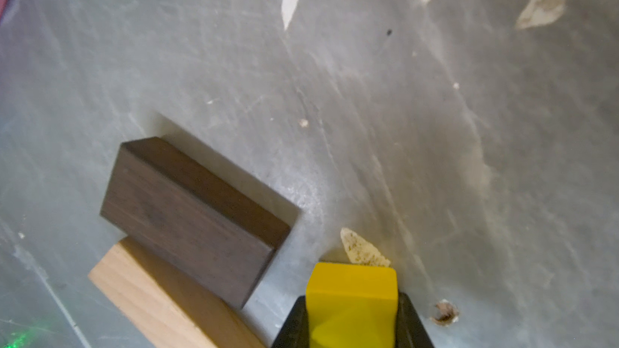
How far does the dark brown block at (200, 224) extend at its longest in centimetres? Roughly 5.7 centimeters.
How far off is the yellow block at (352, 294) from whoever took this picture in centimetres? It's 7.7 centimeters away.
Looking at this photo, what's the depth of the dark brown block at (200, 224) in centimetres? About 8.2 centimeters.
